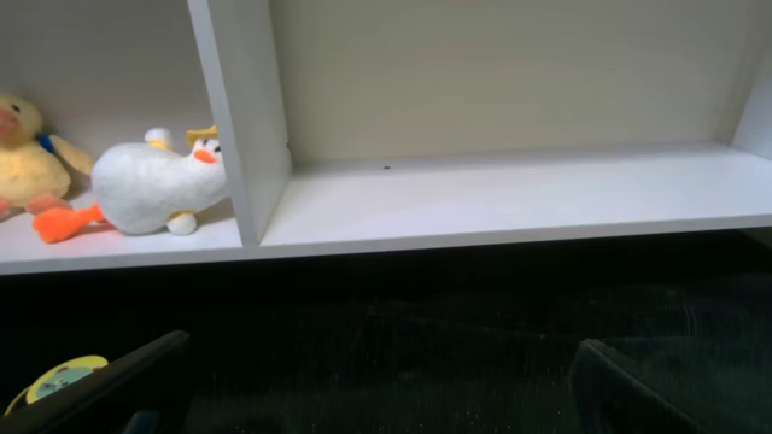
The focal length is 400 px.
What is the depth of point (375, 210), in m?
0.362
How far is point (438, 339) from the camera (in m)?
0.338
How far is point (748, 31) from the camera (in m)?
0.442
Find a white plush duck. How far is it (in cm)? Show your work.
Pixel: (157, 186)
Endpoints: (127, 144), (132, 234)
Apparent span = sqrt((132 - 127)^2 + (234 - 144)^2) = 90 px
Actual span ≈ 7.6 cm
Depth = focal length * actual span / apparent span = 400 * 7.6 / 90 = 33.8 cm
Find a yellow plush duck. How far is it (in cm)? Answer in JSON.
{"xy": [33, 174], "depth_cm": 37.8}
